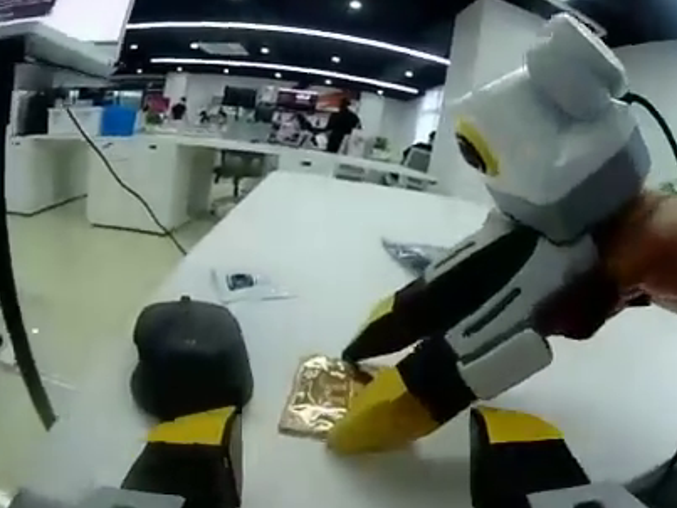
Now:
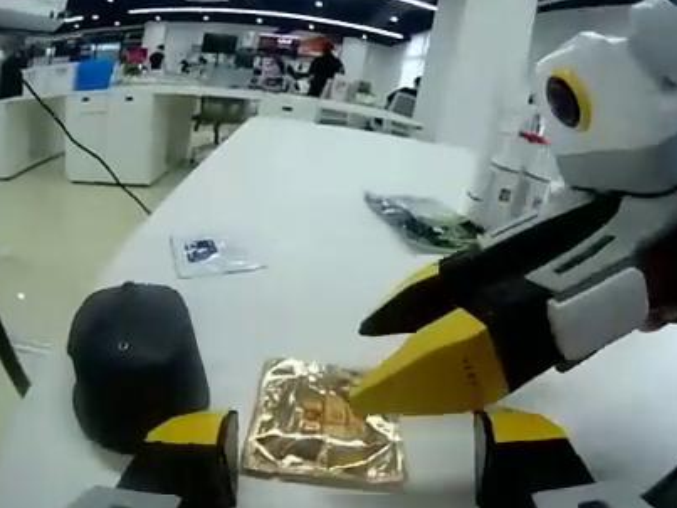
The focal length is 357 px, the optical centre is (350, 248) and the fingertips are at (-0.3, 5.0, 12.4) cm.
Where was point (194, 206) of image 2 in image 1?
[227, 246]
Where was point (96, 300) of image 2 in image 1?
[157, 308]
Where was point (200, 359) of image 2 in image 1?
[247, 358]
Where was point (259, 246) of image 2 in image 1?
[290, 281]
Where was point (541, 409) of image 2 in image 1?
[533, 408]
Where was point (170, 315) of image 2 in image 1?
[223, 323]
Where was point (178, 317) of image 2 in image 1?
[230, 325]
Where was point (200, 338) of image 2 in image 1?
[247, 344]
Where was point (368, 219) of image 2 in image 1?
[386, 261]
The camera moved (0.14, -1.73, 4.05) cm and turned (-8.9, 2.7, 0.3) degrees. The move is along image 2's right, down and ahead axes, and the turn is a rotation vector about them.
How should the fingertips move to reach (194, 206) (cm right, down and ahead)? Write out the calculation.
In image 1: (227, 246)
Lens distortion: too large to triangulate
Estimated depth ≈ 31.0 cm
Right of the camera ≈ -14.7 cm
Down from the camera ≈ -4.0 cm
Offset = (right, down, depth) - fingertips = (-14.7, -4.0, 31.0) - (-0.3, 5.0, 12.4) = (-14.4, -9.0, 18.6) cm
Is that point where the fingertips would close? no
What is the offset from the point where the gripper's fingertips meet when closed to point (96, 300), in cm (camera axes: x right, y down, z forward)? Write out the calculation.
In image 1: (157, 308)
Lens distortion: large, but it has little effect on this depth
Corrected for the turn = (157, 308) rotated by (8.9, -2.7, -0.3) degrees = (138, 254)
Disparity in y = 254 - 300 = -46 px
Pixels from centre = 254 - 248 = 6 px
Depth = (focal length · move down - pixels from centre · move ahead) / disparity = (357 · (-1.73) - 6 · 4.05) / (-46) = (-617.61 - 24.3) / (-46) = -641.91 / (-46) = 14.0 cm
Right of the camera ≈ -12.4 cm
Down from the camera ≈ 2.5 cm
Offset = (right, down, depth) - fingertips = (-12.4, 2.5, 14.0) - (-0.3, 5.0, 12.4) = (-12.1, -2.5, 1.6) cm
Is that point where the fingertips would close? no
